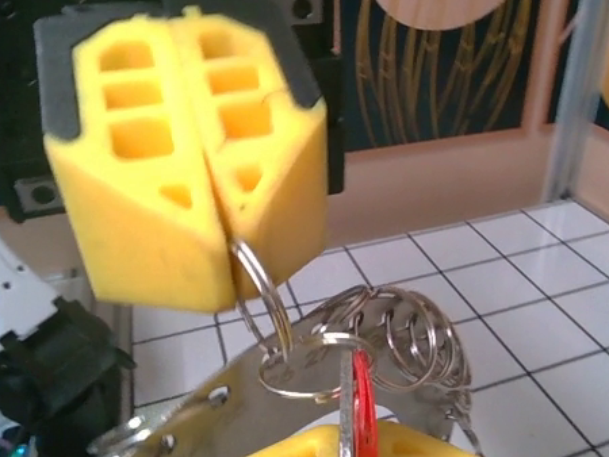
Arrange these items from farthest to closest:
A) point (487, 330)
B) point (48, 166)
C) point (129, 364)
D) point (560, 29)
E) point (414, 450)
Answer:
point (560, 29)
point (487, 330)
point (129, 364)
point (48, 166)
point (414, 450)

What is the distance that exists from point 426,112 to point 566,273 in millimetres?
307

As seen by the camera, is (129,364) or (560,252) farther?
(560,252)

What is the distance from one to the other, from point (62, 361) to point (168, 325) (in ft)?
0.743

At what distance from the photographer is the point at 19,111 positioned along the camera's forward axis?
0.141 meters

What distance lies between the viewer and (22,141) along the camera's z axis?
0.146 m

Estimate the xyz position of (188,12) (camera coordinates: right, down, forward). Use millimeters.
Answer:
(-25, -47, 121)

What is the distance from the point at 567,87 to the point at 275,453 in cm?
90.3

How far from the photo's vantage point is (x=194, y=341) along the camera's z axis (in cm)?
62.4

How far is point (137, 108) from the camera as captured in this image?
3.98 inches

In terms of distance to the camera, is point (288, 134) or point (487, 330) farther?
point (487, 330)

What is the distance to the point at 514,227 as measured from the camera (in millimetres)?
794

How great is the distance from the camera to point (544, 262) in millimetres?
713

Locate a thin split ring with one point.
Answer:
(318, 363)

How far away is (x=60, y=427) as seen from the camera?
44.7 cm

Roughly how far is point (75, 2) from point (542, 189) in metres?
0.929

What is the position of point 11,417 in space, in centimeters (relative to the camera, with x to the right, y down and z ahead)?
(-23.2, 15.0, 43.1)

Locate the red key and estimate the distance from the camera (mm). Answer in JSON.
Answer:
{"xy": [360, 441], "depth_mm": 70}

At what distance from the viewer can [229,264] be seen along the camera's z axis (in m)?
0.089
